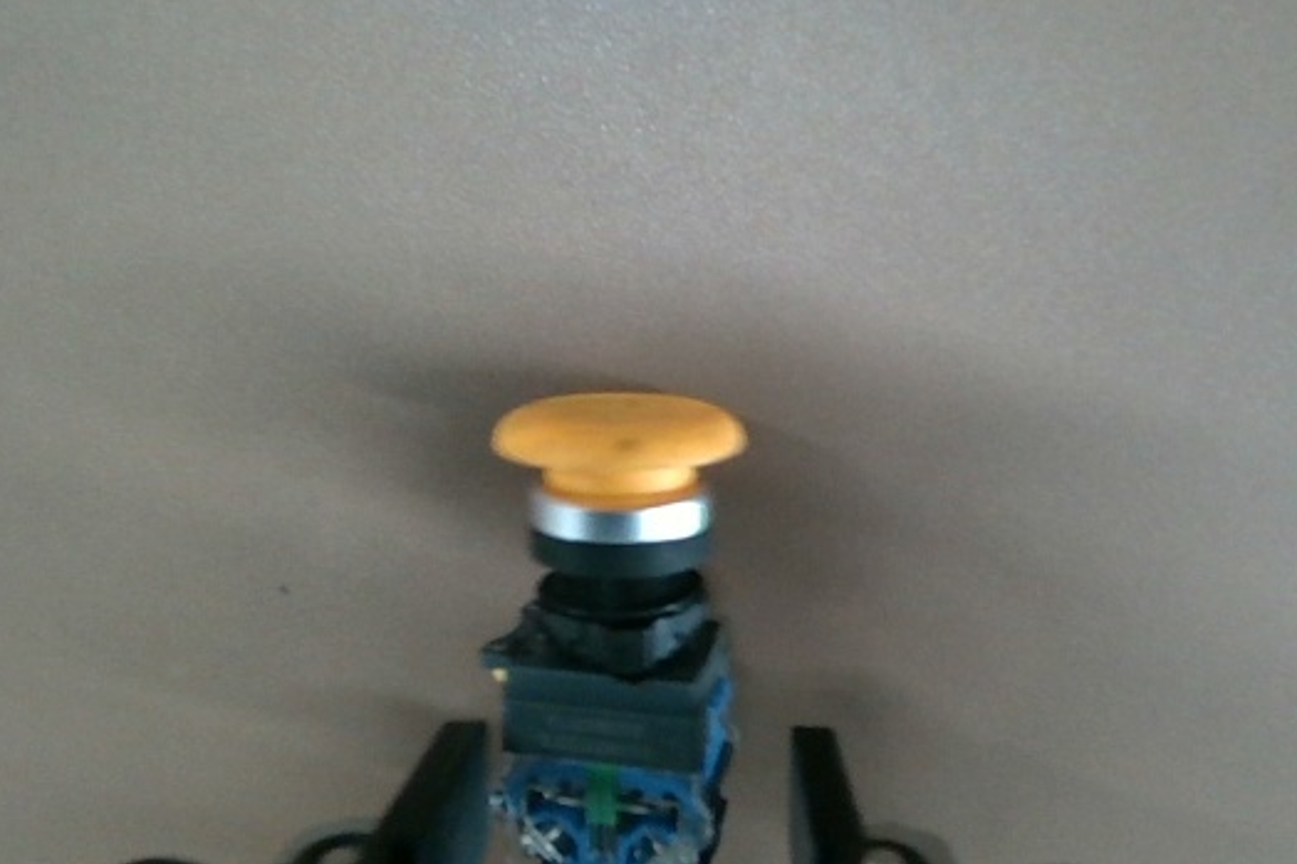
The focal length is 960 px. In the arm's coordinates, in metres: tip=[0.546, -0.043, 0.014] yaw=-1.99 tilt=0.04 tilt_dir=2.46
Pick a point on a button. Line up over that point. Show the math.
Button: pixel (620, 654)
Spot straight below the gripper: (643, 780)
Gap right in the image ≈ -0.002 m
Gap up in the image ≈ 0.027 m
Image right, in the arm's axes = (cos(yaw), sin(yaw)) = (cos(-1.99), sin(-1.99)) = (-0.407, -0.913)
Image up, in the arm's axes = (-sin(yaw), cos(yaw)) = (0.913, -0.407)
Move = gap right × image right + gap up × image up = -0.002 × (-0.407, -0.913) + 0.027 × (0.913, -0.407) = (0.025, -0.009) m
Goal = tip + move = (0.546, -0.043) + (0.025, -0.009) = (0.571, -0.052) m
Distance to move = √(0.025² + (-0.009)²) = 0.027 m
Lined up before the move (within 0.02 m)? 0.027 ≥ 0.02, so no
